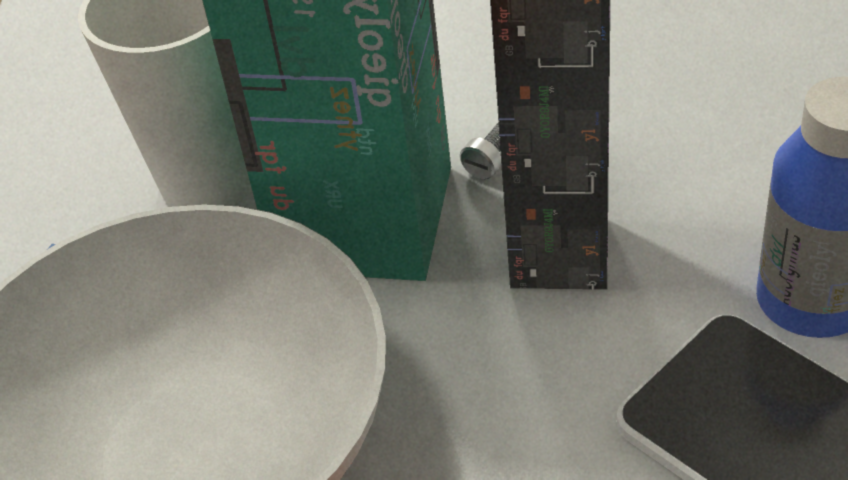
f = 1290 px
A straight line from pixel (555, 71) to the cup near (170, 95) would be 17.3 centimetres long.
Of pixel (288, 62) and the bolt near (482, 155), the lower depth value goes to pixel (288, 62).
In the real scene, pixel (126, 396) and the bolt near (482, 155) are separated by 19.1 centimetres, point to point.
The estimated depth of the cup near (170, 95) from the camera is 54.5 centimetres.
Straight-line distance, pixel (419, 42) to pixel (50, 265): 17.4 centimetres.
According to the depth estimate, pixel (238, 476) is 49.6 centimetres from the camera.
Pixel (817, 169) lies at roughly 46.9 centimetres from the camera.
